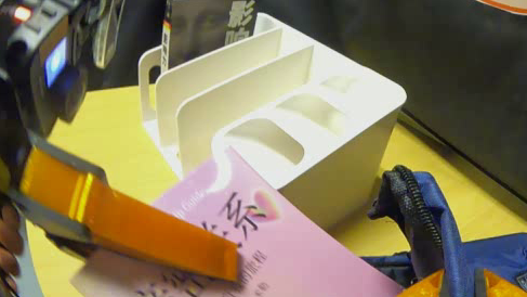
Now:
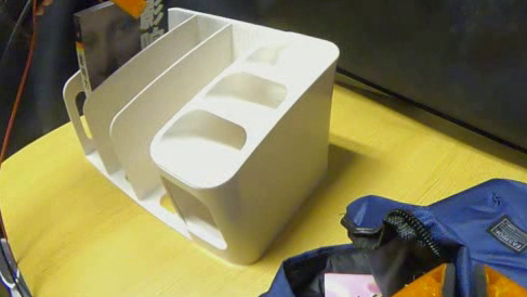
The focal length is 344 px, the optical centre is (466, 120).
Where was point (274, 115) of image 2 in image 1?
[334, 141]
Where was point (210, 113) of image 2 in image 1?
[276, 124]
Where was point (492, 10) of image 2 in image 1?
out of view
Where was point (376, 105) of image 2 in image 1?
[430, 151]
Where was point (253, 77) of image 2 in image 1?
[322, 102]
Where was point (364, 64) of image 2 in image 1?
[427, 112]
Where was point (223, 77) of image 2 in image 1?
[294, 94]
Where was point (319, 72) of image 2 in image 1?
[385, 112]
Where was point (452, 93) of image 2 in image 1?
[504, 155]
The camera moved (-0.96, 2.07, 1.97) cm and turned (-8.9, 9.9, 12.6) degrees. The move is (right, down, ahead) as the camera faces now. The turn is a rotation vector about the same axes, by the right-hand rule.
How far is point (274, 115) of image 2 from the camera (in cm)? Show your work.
Match in image 1: (334, 141)
Lens distortion: too large to triangulate
Depth by eye ≈ 26.8 cm
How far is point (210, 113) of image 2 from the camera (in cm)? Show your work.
Match in image 1: (276, 124)
Lens distortion: too large to triangulate
Depth by eye ≈ 25.4 cm
